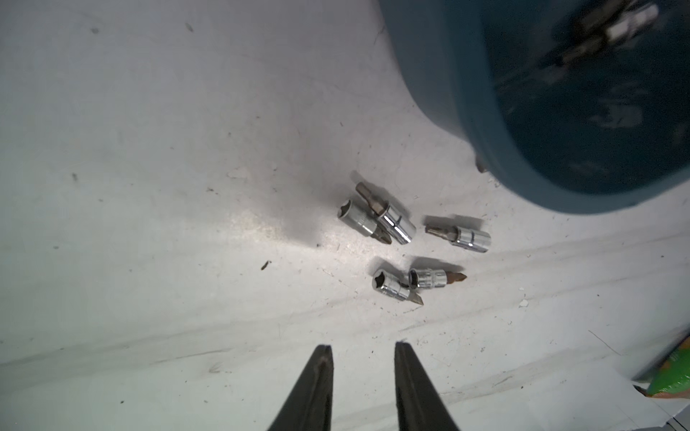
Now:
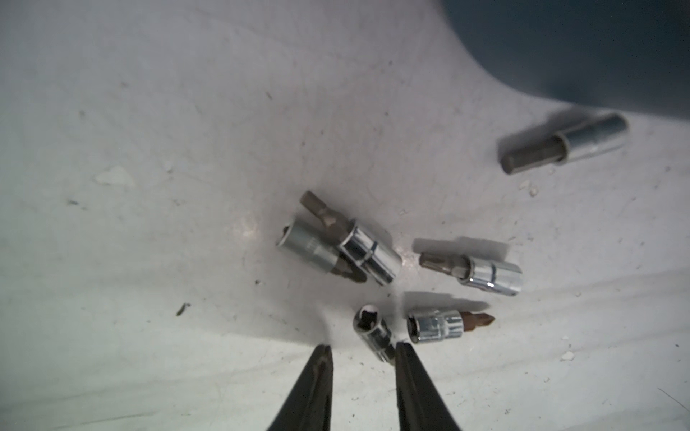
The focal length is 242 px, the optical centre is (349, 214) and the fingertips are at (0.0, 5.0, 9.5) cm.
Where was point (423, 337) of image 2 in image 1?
[421, 285]
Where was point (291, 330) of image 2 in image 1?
[336, 281]
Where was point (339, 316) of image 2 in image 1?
[369, 270]
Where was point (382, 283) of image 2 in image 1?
[402, 243]
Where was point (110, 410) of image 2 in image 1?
[199, 346]
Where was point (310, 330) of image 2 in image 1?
[349, 282]
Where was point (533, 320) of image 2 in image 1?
[499, 274]
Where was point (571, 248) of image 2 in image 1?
[522, 222]
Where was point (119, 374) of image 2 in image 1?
[212, 316]
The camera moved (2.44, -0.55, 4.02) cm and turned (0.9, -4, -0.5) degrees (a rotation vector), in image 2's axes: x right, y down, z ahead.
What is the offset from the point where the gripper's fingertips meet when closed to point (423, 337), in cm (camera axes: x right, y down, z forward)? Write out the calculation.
Match in image 1: (421, 285)
Lens distortion: small
Corrected for the turn = (421, 285) rotated by (-0.9, 4, 0.5) degrees = (440, 292)
Disparity in y = 292 - 337 = -45 px
Pixels from centre = 292 - 214 = 78 px
Depth = (focal length * move down - pixels from centre * move ahead) / disparity = (242 * (-0.55) - 78 * 4.02) / (-45) = (-133.1 - 313.56) / (-45) = -446.66 / (-45) = 9.9 cm
Right of the camera ~ 3.0 cm
Down from the camera ~ 4.7 cm
From the fingertips = (right, down, depth) - fingertips = (3.0, 4.7, 9.9) - (0.0, 5.0, 9.5) = (3.0, -0.3, 0.4) cm
Between the fingers? maybe
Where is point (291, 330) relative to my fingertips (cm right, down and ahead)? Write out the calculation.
Match in image 1: (336, 281)
Lens distortion: small
Corrected for the turn = (336, 281) rotated by (-0.9, 4, 0.5) degrees = (352, 285)
Disparity in x = 352 - 291 = 61 px
Pixels from centre = 352 - 349 = 3 px
Depth = (focal length * move right - pixels from centre * move ahead) / disparity = (242 * 2.44 - 3 * 4.02) / 61 = (590.48 - 12.06) / 61 = 578.42 / 61 = 9.5 cm
Right of the camera ~ -2.3 cm
Down from the camera ~ 4.3 cm
From the fingertips = (right, down, depth) - fingertips = (-2.3, 4.3, 9.5) - (0.0, 5.0, 9.5) = (-2.3, -0.7, 0.0) cm
Between the fingers? maybe
